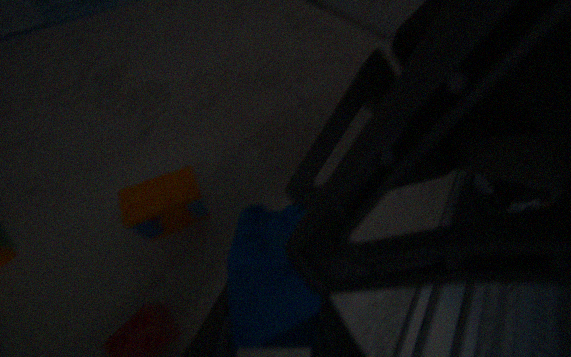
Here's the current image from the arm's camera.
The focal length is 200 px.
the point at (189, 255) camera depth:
20.7 cm
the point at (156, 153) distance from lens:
26.4 cm
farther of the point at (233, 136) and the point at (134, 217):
the point at (233, 136)
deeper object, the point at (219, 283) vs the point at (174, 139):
the point at (174, 139)
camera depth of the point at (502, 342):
19.6 cm
